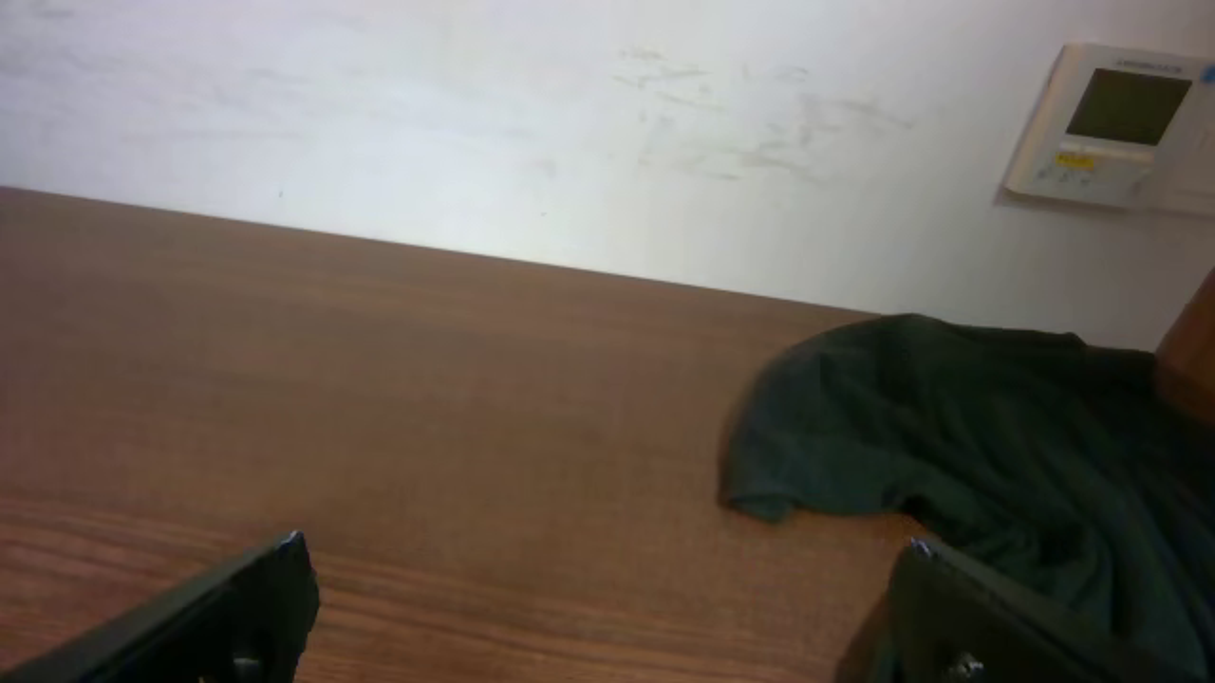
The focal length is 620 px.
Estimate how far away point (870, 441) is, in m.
0.406
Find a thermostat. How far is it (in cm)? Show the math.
Pixel: (1113, 124)
Edge pixels: (1102, 203), (1124, 49)
Span in the image = √((1124 − 1102)² + (203 − 49)²) = 156 px
True span ≈ 12.7 cm
Distance from the camera = focal length × true span ÷ span in the image = 620 × 12.7 ÷ 156 = 50.5 cm
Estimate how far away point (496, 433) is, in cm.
39.3
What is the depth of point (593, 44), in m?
0.541
